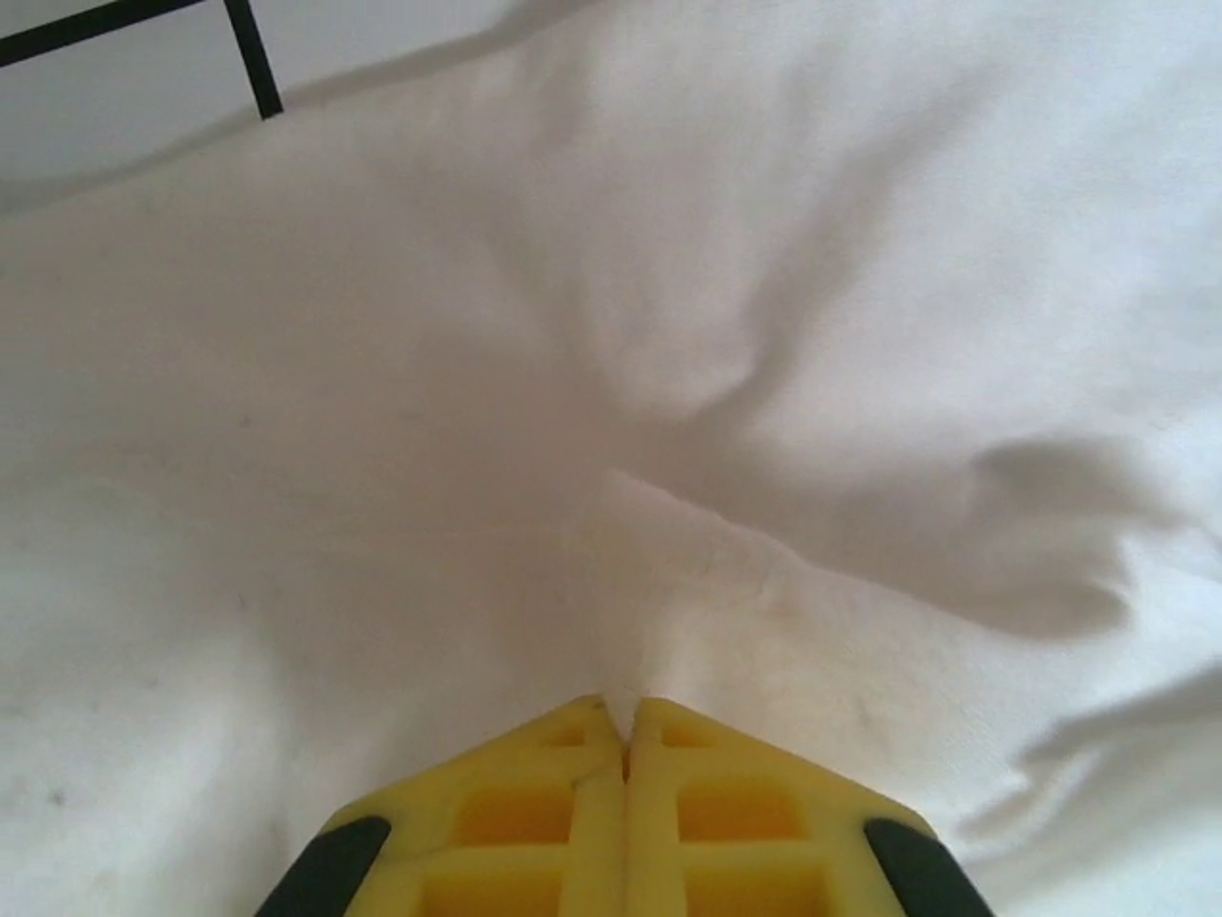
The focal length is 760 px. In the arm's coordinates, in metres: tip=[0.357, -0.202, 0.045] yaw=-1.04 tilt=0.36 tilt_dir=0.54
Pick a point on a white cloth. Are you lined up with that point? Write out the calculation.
White cloth: pixel (745, 362)
Where the gripper would land: (618, 662)
Error right in the image ≈ 0.020 m
Error up in the image ≈ 0.048 m
Image right, in the arm's axes = (cos(yaw), sin(yaw)) = (cos(-1.04), sin(-1.04)) = (0.506, -0.862)
Image up, in the arm's axes = (-sin(yaw), cos(yaw)) = (0.862, 0.506)
Move = error right · image right + error up · image up = 0.020 · (0.506, -0.862) + 0.048 · (0.862, 0.506) = (0.051, 0.007) m
Target = tip + move = (0.357, -0.202) + (0.051, 0.007) = (0.408, -0.195) m
Length of the move = √(0.051² + 0.007²) = 0.051 m
Lined up (within 0.02 m)? 0.051 ≥ 0.02, so no
